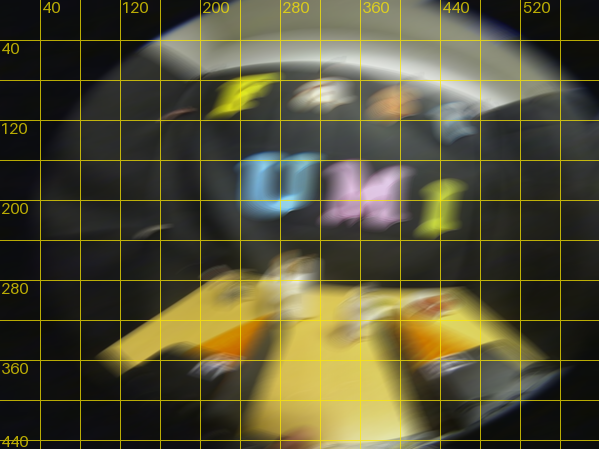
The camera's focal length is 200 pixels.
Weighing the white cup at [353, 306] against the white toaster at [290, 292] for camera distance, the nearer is the white cup.
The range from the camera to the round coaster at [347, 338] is 473 millimetres.
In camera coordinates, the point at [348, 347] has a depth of 446 millimetres.
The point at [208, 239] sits 946 millimetres from the camera.
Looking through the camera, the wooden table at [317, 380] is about 322 millimetres away.
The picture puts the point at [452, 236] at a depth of 910 millimetres.
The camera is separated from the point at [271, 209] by 923 millimetres.
